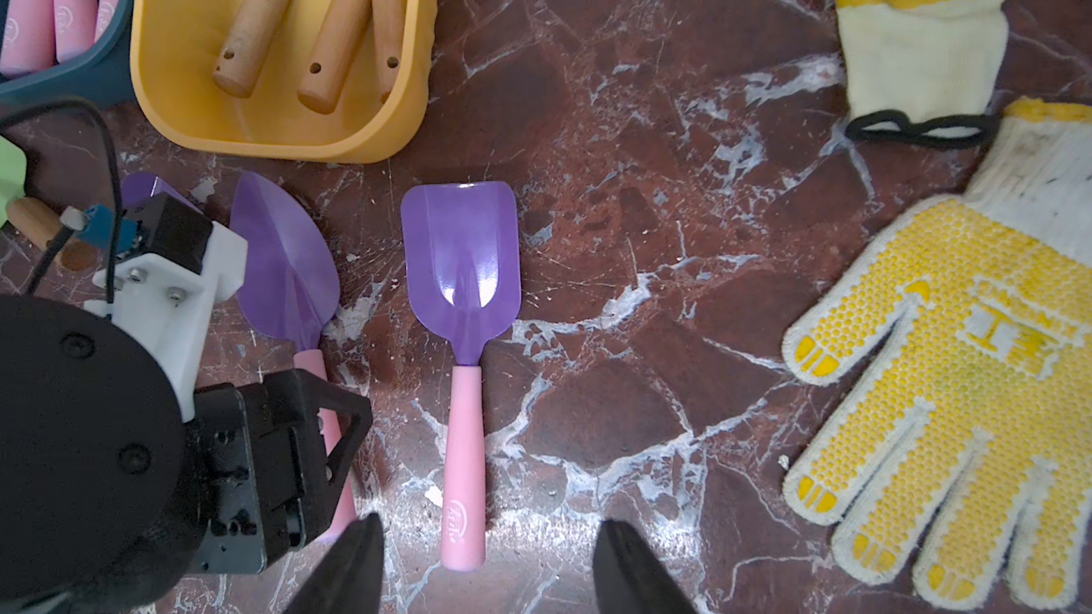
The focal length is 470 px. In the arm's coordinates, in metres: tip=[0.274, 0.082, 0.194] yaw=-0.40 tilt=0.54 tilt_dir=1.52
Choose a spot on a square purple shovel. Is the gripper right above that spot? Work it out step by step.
Square purple shovel: pixel (458, 256)
Going straight down, the gripper lands at: (551, 374)
Error right in the picture ≈ -0.054 m
Error up in the picture ≈ 0.065 m
Picture right, in the arm's axes = (cos(yaw), sin(yaw)) = (cos(-0.40), sin(-0.40)) = (0.921, -0.389)
Picture up, in the arm's axes = (-sin(yaw), cos(yaw)) = (0.389, 0.921)
Move = error right × picture right + error up × picture up = -0.054 × (0.921, -0.389) + 0.065 × (0.389, 0.921) = (-0.024, 0.081) m
Target = tip + move = (0.274, 0.082) + (-0.024, 0.081) = (0.250, 0.163) m
Distance to move = √((-0.024)² + 0.081²) = 0.084 m
Lined up (within 0.02 m)? 0.084 ≥ 0.02, so no
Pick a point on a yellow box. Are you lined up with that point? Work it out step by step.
Yellow box: pixel (179, 31)
Going straight down, the gripper lands at: (551, 374)
Error right in the picture ≈ -0.217 m
Error up in the picture ≈ 0.188 m
Picture right, in the arm's axes = (cos(yaw), sin(yaw)) = (cos(-0.40), sin(-0.40)) = (0.921, -0.389)
Picture up, in the arm's axes = (-sin(yaw), cos(yaw)) = (0.389, 0.921)
Move = error right × picture right + error up × picture up = -0.217 × (0.921, -0.389) + 0.188 × (0.389, 0.921) = (-0.127, 0.258) m
Target = tip + move = (0.274, 0.082) + (-0.127, 0.258) = (0.147, 0.340) m
Distance to move = √((-0.127)² + 0.258²) = 0.288 m
Lined up (within 0.02 m)? 0.288 ≥ 0.02, so no
